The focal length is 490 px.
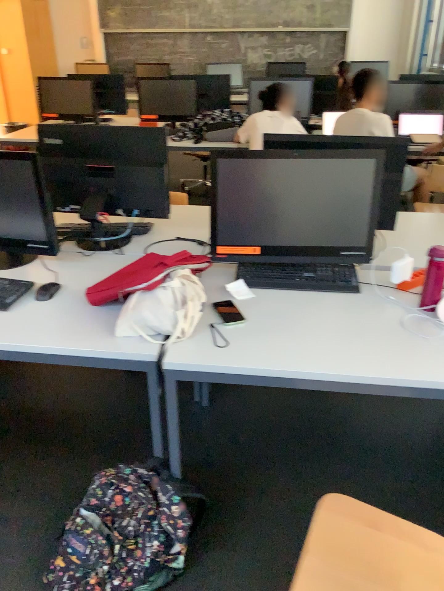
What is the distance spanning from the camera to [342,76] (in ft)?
11.8

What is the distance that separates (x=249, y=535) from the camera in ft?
5.55

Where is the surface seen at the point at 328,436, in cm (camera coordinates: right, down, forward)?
(46, 64, 212)

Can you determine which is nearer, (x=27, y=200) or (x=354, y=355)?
(x=354, y=355)

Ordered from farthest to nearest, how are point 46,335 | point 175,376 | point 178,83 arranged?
point 178,83
point 46,335
point 175,376

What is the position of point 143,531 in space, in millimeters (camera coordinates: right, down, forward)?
(-246, 768, 1558)

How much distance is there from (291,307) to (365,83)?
2.51 metres

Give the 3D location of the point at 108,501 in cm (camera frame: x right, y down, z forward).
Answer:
(-37, 70, 162)

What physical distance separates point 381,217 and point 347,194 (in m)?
0.55

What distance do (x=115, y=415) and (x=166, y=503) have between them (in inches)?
29.2

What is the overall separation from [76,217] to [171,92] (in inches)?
111

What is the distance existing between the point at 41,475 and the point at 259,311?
1103 millimetres

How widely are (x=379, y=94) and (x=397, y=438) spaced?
271cm

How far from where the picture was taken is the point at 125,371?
7.59ft

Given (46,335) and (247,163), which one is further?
(247,163)

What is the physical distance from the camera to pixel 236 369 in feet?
4.48

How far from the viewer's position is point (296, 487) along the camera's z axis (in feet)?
6.14

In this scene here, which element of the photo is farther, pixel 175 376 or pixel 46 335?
pixel 46 335

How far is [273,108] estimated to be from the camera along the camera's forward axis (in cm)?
379

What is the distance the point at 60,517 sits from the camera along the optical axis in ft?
5.78

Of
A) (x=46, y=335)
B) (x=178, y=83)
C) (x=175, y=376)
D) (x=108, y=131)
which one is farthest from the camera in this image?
(x=178, y=83)

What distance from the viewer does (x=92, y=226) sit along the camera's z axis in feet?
6.95

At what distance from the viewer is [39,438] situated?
2113 mm
